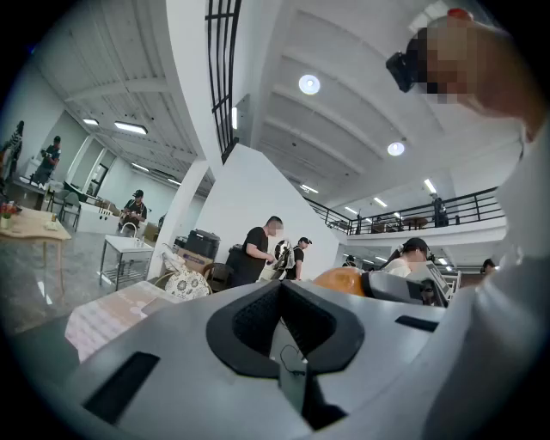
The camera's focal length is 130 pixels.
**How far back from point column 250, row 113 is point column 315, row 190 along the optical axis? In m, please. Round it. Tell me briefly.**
4.5 m farther.

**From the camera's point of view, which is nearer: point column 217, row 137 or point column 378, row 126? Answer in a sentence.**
Point column 217, row 137 is the nearer one.

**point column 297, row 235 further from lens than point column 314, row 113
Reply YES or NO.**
NO

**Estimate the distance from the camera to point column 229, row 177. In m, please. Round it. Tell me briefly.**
Around 3.0 m.

